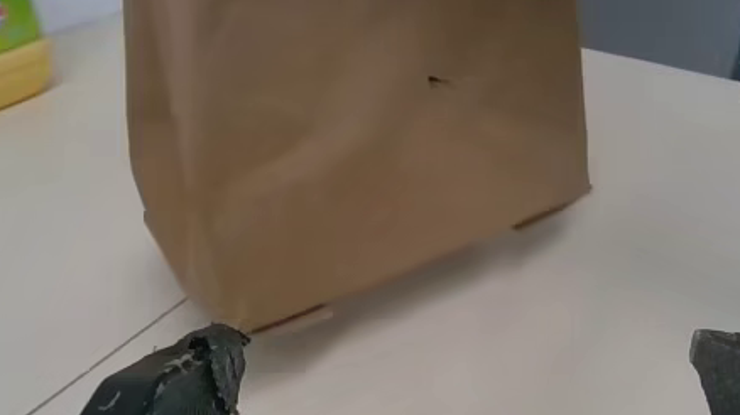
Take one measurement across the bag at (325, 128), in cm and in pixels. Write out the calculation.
Physical size ≈ 20.8 cm
Opposite edges: (129, 144), (584, 109)
Apparent size = √((584 − 129)² + (144 − 109)²) = 456 px
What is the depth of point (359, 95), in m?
0.250
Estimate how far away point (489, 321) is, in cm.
32.9
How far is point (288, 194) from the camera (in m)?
0.245
